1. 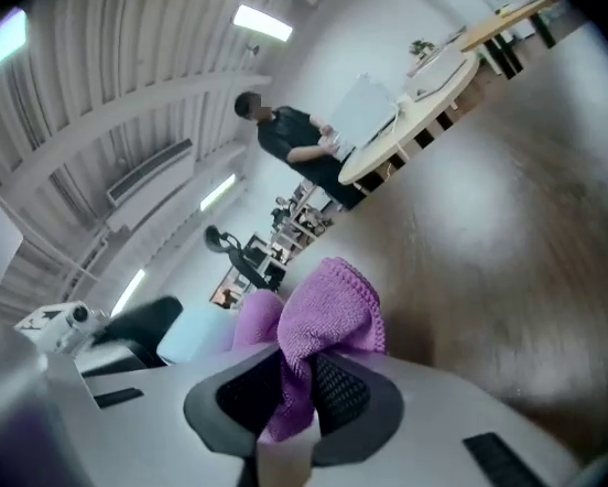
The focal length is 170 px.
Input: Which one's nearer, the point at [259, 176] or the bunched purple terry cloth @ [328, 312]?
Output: The bunched purple terry cloth @ [328, 312].
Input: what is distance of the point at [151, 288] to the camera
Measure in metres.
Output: 2.53 m.
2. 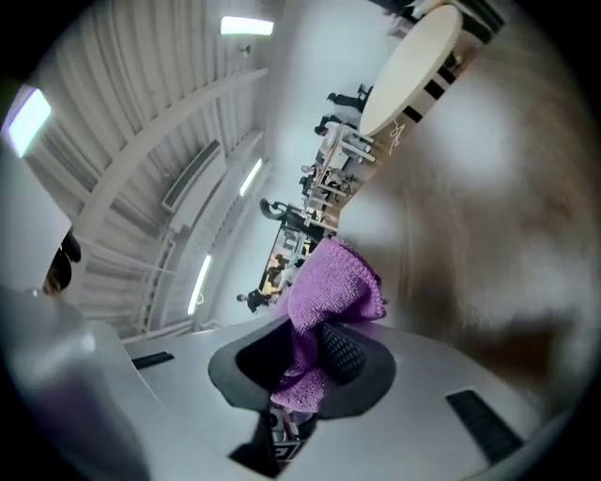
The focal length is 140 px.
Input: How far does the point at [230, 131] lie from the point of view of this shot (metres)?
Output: 2.34 m.
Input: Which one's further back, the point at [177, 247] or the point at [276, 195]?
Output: The point at [276, 195].
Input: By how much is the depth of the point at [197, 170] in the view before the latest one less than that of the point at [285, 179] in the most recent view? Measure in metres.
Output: 1.74 m.
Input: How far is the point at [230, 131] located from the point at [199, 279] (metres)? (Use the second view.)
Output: 3.09 m.
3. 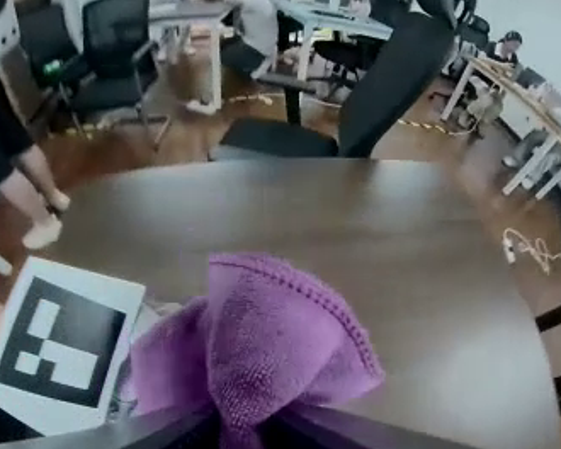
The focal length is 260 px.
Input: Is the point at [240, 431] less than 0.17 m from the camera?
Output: Yes.
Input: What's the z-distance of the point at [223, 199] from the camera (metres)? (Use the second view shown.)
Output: 3.29 m.
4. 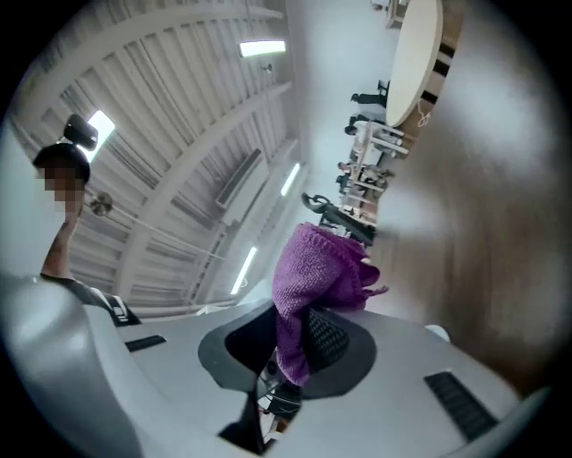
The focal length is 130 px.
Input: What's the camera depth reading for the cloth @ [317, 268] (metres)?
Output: 0.09 m.
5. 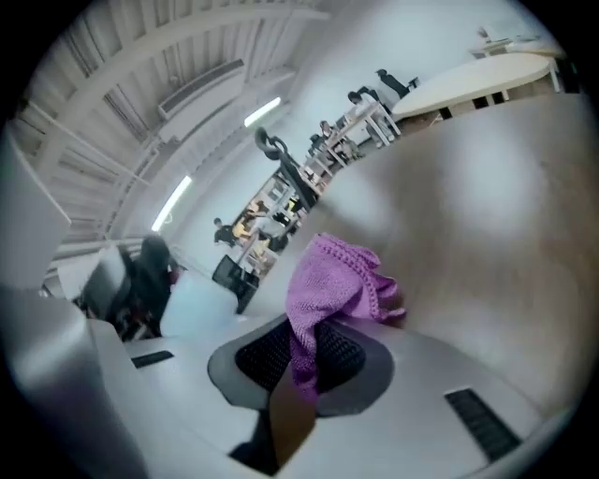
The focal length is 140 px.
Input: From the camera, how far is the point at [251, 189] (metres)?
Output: 3.56 m.
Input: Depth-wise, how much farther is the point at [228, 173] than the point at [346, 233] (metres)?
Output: 3.01 m.
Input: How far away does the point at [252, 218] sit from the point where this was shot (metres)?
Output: 2.85 m.
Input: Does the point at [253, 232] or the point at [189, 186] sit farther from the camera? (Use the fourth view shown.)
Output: The point at [253, 232].
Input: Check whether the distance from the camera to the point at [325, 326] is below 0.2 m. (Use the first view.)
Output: Yes.
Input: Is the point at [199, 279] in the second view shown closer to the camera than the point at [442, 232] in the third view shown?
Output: No.
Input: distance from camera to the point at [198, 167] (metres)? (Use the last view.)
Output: 2.78 m.
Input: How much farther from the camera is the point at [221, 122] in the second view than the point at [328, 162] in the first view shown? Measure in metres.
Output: 0.73 m.
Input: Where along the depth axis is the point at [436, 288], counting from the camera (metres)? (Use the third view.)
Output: 0.35 m.
